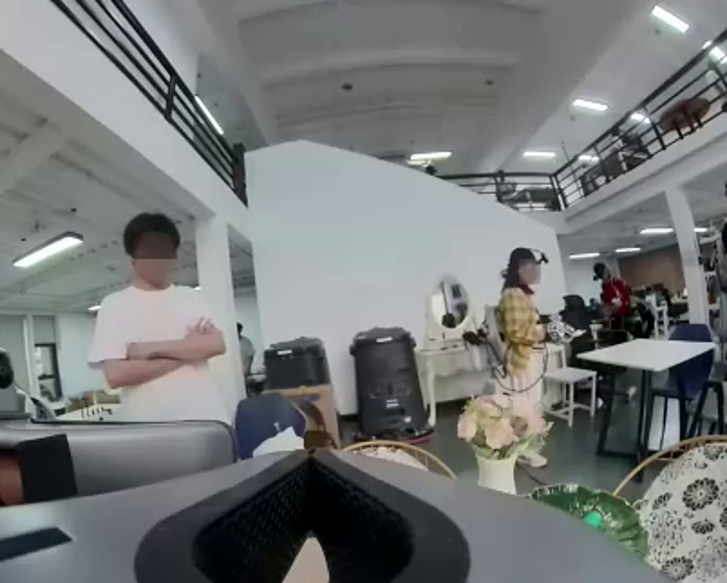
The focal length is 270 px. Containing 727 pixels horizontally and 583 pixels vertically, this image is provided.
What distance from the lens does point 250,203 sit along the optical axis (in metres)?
3.13

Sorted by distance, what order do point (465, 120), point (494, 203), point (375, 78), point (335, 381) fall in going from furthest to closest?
point (465, 120) → point (375, 78) → point (494, 203) → point (335, 381)

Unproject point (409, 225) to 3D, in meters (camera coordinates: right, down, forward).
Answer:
(0.550, -0.777, 3.236)

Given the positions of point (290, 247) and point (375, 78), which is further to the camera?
point (375, 78)

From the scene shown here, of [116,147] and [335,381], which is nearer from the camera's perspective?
[116,147]

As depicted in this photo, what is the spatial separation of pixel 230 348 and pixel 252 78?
4.40 m

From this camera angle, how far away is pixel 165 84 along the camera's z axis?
171.9cm

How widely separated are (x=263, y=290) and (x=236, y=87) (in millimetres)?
3163

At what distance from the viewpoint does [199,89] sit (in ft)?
10.10

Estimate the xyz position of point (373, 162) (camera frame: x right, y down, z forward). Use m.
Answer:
(0.155, -1.615, 3.318)

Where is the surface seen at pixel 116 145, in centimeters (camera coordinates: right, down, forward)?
(-138.7, -90.3, 112.0)

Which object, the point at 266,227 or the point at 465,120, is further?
the point at 465,120

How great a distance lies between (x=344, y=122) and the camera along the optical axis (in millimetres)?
5241

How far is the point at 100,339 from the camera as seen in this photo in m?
0.61

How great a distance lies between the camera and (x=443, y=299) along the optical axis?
10.341 ft

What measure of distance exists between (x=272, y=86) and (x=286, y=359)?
4.57m

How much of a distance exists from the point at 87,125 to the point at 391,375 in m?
2.73

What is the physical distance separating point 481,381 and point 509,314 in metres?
1.66

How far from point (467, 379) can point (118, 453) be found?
3321 mm

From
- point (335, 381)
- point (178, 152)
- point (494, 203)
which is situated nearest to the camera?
point (178, 152)

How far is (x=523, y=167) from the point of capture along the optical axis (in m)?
5.52

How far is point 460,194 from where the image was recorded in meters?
3.38

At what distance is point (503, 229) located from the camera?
3373 mm
